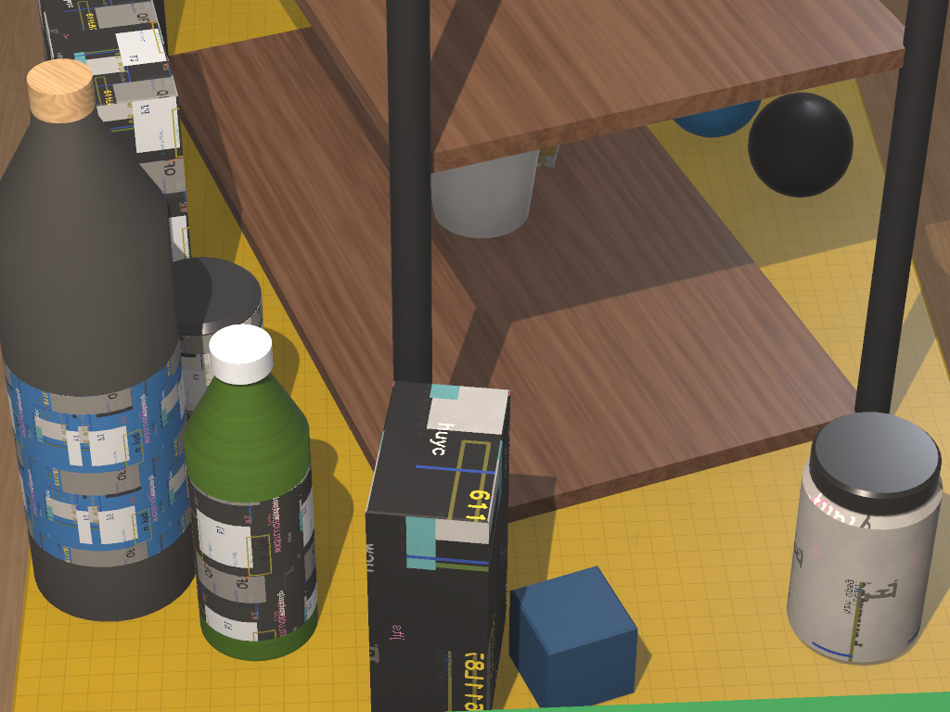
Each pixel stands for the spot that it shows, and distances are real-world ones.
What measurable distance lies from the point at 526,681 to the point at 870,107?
175.4cm

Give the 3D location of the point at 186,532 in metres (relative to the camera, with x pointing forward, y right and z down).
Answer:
(1.333, -0.151, 0.093)

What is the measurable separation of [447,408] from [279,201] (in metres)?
0.408

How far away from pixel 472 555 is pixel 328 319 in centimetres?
35.9

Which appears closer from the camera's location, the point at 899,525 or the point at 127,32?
the point at 899,525

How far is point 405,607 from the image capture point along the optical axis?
120.9cm

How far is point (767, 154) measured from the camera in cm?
159.4

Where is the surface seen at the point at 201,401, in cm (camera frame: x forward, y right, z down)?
(123.9, -13.3, 2.2)

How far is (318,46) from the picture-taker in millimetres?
1742

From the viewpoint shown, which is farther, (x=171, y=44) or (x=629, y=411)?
(x=171, y=44)

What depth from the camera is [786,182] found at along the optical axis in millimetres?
1597

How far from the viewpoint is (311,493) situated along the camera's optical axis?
1.274 metres

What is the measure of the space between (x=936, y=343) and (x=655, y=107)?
34.2cm

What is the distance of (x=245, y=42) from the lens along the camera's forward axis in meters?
1.746

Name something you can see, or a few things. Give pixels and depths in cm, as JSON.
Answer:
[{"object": "jar", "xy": [865, 537], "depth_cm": 125.0}]

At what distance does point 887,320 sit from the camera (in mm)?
1396

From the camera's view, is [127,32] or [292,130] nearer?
[127,32]

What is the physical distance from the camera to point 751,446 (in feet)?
4.693
